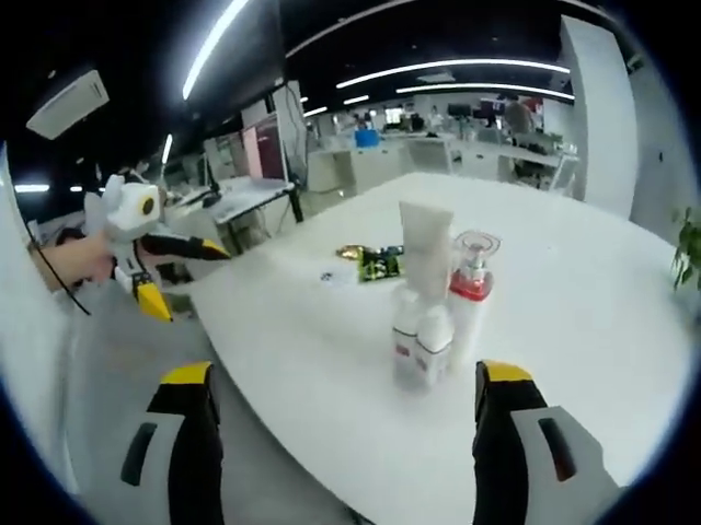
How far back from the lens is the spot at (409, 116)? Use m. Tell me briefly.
Around 4.3 metres.

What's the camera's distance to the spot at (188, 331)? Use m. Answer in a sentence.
It's 0.4 metres away.

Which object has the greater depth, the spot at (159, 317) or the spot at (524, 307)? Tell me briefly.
Looks like the spot at (524, 307).

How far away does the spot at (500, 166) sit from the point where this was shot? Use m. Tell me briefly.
1.8 metres, roughly.

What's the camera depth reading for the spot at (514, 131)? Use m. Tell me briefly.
2.8 metres or so.

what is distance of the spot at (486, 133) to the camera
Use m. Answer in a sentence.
The spot at (486, 133) sits about 3.0 metres away.

